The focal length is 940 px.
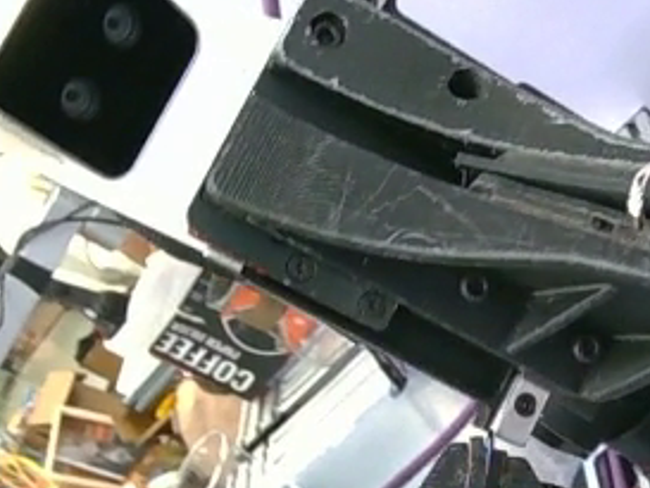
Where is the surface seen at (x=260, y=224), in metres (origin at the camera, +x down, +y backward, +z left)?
(-0.004, -0.200, 0.013)

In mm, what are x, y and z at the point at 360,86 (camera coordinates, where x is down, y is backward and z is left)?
(-31, -196, -8)

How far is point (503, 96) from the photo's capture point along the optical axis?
0.184 m

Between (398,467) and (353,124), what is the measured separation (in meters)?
0.571

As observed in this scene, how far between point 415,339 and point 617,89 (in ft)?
1.760

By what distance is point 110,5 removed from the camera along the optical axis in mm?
206

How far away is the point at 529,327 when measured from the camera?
0.200m

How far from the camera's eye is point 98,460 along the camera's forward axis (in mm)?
3661

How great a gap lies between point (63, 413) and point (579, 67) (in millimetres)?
3403

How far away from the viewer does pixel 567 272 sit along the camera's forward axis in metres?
0.169

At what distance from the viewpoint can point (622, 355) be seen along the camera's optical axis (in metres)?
0.198

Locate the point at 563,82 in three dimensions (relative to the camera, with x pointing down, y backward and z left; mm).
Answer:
(-122, -699, -179)

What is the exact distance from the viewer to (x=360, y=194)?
188 mm

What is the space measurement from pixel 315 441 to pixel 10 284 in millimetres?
309

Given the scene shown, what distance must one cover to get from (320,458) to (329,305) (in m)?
0.666

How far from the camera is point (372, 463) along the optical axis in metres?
0.771

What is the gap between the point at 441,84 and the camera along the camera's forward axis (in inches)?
7.52
